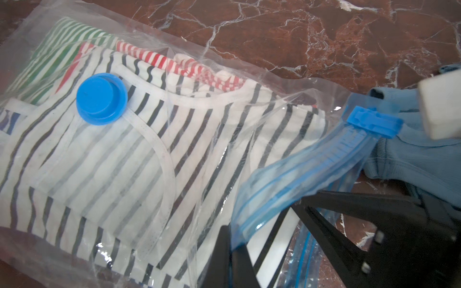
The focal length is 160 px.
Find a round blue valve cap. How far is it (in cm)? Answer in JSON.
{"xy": [101, 98], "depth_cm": 16.8}
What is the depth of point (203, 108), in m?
0.192
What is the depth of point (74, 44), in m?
0.213
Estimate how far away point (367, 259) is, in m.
0.100
